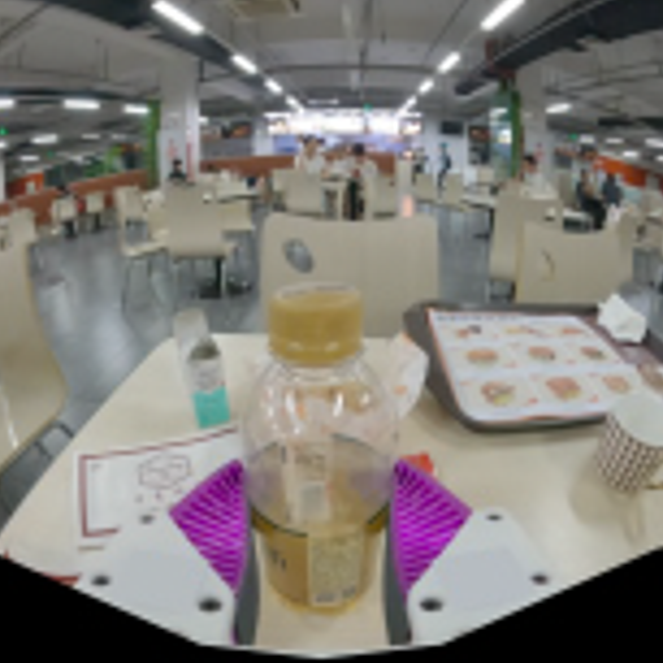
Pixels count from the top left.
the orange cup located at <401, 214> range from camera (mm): Not in the image
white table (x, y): <140, 418>
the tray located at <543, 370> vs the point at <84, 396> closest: tray located at <543, 370>
